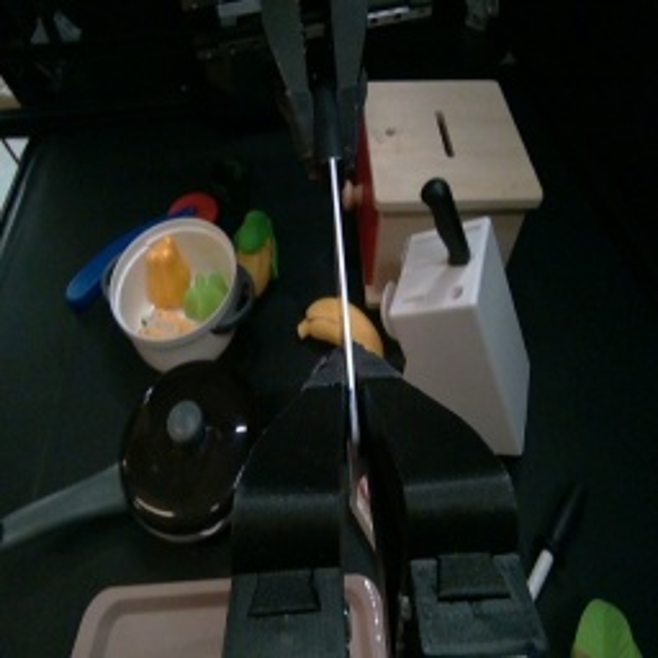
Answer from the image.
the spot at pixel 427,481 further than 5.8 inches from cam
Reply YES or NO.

NO

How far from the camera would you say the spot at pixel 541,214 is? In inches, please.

22.0 inches

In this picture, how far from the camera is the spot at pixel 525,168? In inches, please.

15.3 inches

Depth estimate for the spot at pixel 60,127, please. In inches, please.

27.2 inches

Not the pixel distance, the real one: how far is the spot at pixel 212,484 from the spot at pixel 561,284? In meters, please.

0.437 meters

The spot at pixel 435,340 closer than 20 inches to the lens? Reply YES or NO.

YES

